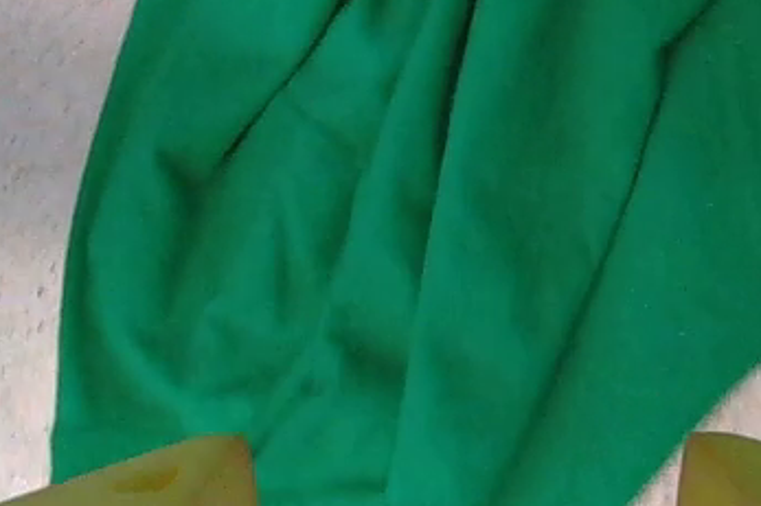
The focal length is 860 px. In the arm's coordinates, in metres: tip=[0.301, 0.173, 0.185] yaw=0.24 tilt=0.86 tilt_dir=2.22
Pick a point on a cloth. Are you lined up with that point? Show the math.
Cloth: at (461, 139)
Where the gripper would land, going straight down: (722, 450)
Gap right in the picture ≈ -0.061 m
Gap up in the picture ≈ 0.090 m
Picture right, in the arm's axes = (cos(yaw), sin(yaw)) = (cos(0.24), sin(0.24)) = (0.971, 0.238)
Picture up, in the arm's axes = (-sin(yaw), cos(yaw)) = (-0.238, 0.971)
Move = gap right × picture right + gap up × picture up = -0.061 × (0.971, 0.238) + 0.090 × (-0.238, 0.971) = (-0.081, 0.073) m
Goal = tip + move = (0.301, 0.173) + (-0.081, 0.073) = (0.220, 0.246) m
Distance to move = √((-0.081)² + 0.073²) = 0.109 m
Lined up (within 0.02 m)? 0.109 ≥ 0.02, so no
